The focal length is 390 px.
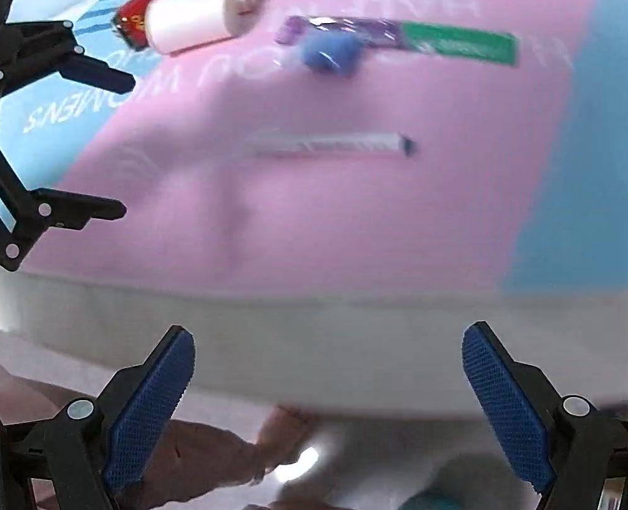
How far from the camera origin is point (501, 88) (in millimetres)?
262

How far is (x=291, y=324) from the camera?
0.778 ft

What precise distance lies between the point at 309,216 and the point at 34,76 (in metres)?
0.20

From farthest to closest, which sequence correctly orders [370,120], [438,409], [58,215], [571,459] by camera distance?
[370,120] > [438,409] > [58,215] > [571,459]

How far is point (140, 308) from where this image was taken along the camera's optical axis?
26.6 centimetres

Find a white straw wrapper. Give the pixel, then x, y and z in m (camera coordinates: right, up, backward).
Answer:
(329, 143), at (0.011, 0.082, -0.275)

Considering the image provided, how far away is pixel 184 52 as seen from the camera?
0.38 meters

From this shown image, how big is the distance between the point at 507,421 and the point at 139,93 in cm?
43.3

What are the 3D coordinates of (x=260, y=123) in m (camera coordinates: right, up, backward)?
(-0.045, 0.108, -0.302)

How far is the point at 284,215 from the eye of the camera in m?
0.27

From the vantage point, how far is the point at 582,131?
0.23 meters

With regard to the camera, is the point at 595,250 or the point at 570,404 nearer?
the point at 570,404

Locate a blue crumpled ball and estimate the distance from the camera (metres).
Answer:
(329, 52), 0.289 metres

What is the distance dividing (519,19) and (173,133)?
359 millimetres

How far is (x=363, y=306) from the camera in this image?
0.23 meters

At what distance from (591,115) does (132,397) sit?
34.1cm

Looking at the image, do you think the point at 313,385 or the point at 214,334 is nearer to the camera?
the point at 313,385

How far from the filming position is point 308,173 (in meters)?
0.27

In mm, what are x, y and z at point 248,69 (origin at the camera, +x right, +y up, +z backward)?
(-64, 177, -333)

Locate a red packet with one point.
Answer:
(152, 4)
